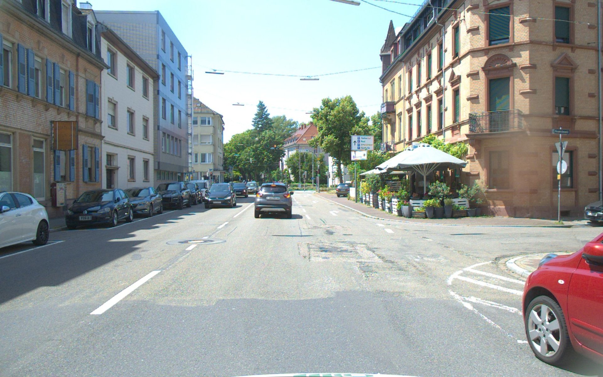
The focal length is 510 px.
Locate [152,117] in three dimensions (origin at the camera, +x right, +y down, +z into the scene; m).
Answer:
(-12.37, -5.17, 40.80)

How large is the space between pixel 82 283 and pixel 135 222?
13856mm

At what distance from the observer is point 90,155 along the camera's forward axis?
27720 mm

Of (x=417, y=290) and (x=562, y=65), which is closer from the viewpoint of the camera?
(x=417, y=290)

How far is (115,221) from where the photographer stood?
19.7 m

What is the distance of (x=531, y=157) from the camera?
80.1 feet

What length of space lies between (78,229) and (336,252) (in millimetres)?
11960

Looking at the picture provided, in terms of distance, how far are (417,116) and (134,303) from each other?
33.0 m

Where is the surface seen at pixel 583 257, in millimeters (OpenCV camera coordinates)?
(2330, 575, 4261)

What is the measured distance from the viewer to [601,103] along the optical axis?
25.9 meters

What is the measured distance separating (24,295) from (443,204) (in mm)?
21147

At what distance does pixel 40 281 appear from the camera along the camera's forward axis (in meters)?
8.37

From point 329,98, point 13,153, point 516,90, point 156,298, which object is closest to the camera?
point 156,298

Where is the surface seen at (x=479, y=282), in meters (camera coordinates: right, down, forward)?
(2.83, 1.52, 8.29)

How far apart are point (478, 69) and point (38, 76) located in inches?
823

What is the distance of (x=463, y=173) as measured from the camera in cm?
2713

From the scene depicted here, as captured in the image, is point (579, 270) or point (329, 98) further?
point (329, 98)

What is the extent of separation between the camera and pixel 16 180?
19.9 meters

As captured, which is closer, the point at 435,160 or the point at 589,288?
the point at 589,288

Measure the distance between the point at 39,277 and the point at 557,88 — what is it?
24.5m

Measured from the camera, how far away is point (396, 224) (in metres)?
21.0

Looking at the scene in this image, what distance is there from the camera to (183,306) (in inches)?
257

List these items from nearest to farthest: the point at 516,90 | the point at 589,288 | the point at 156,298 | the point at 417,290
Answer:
1. the point at 589,288
2. the point at 156,298
3. the point at 417,290
4. the point at 516,90
